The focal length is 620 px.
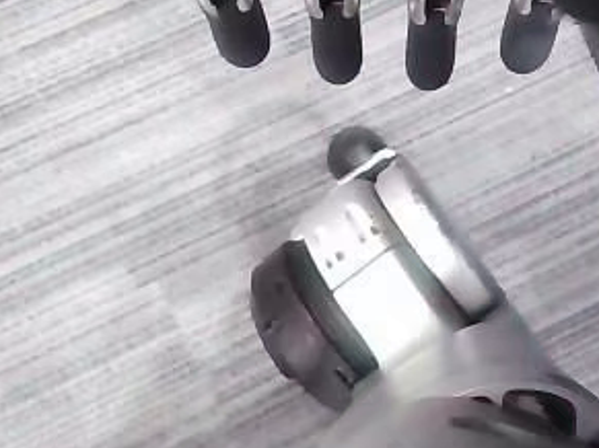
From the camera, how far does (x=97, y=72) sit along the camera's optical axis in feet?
1.875

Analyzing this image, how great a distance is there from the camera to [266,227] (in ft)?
1.841

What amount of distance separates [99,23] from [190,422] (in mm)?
352

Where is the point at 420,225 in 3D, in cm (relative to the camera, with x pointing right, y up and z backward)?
(4.5, 0.0, -22.6)

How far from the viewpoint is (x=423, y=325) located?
21.6 cm

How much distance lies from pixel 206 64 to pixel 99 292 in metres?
0.217

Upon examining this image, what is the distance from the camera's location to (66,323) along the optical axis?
0.574 metres

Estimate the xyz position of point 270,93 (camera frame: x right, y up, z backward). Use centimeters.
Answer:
(-2.2, 11.5, -56.0)

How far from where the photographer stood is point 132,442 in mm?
571

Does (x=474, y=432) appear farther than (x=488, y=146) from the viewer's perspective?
No

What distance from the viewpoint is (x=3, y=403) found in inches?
22.75

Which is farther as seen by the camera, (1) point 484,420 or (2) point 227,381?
(2) point 227,381

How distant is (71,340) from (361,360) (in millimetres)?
413

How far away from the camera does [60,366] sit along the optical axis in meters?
0.575

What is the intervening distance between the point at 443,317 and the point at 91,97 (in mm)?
444

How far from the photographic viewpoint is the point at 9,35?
0.578m

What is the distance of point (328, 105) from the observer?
1.826ft

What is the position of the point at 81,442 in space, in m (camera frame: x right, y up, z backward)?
(-0.181, -0.187, -0.574)

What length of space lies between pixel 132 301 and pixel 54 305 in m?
0.064

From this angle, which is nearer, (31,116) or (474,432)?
(474,432)

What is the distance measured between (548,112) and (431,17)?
0.421m
